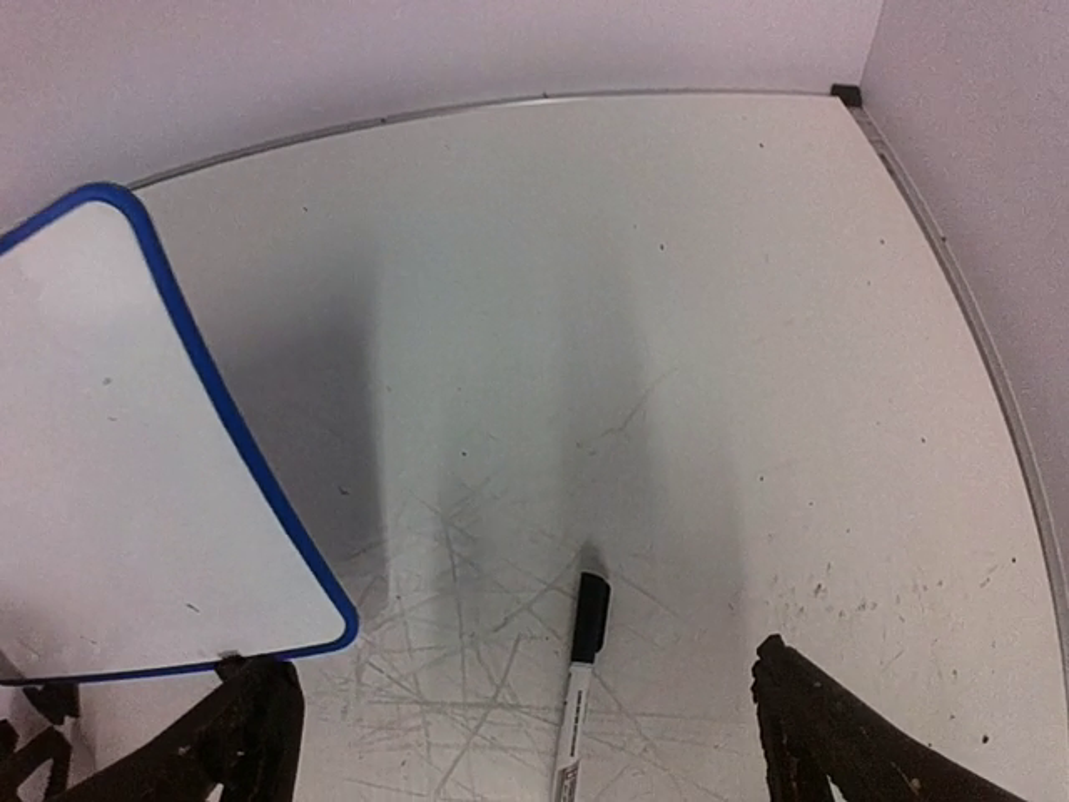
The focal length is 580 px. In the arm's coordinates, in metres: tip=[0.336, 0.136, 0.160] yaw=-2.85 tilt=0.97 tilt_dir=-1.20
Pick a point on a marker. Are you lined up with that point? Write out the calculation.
Marker: at (592, 609)
Spot straight below the gripper: (572, 688)
Offset right in the picture ~ 0.011 m
Offset up in the picture ~ 0.036 m
Picture right, in the arm's axes = (cos(yaw), sin(yaw)) = (cos(-2.85), sin(-2.85)) = (-0.958, -0.287)
Picture up, in the arm's axes = (-sin(yaw), cos(yaw)) = (0.287, -0.958)
Move = offset right * picture right + offset up * picture up = 0.011 * (-0.958, -0.287) + 0.036 * (0.287, -0.958) = (0.000, -0.038) m
Goal = tip + move = (0.336, 0.136) + (0.000, -0.038) = (0.336, 0.098) m
Length of the move = sqrt(0.000**2 + (-0.038)**2) = 0.038 m
Lined up (within 0.02 m)? 0.038 >= 0.02, so no
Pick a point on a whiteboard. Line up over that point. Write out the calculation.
Whiteboard: at (161, 555)
Spot straight below the gripper: (572, 688)
Offset right in the picture ~ -0.161 m
Offset up in the picture ~ 0.041 m
Picture right, in the arm's axes = (cos(yaw), sin(yaw)) = (cos(-2.85), sin(-2.85)) = (-0.958, -0.287)
Picture up, in the arm's axes = (-sin(yaw), cos(yaw)) = (0.287, -0.958)
Move = offset right * picture right + offset up * picture up = -0.161 * (-0.958, -0.287) + 0.041 * (0.287, -0.958) = (0.166, 0.007) m
Goal = tip + move = (0.336, 0.136) + (0.166, 0.007) = (0.502, 0.143) m
Length of the move = sqrt(0.166**2 + 0.007**2) = 0.166 m
Lined up already (within 0.02 m)? 0.166 >= 0.02, so no
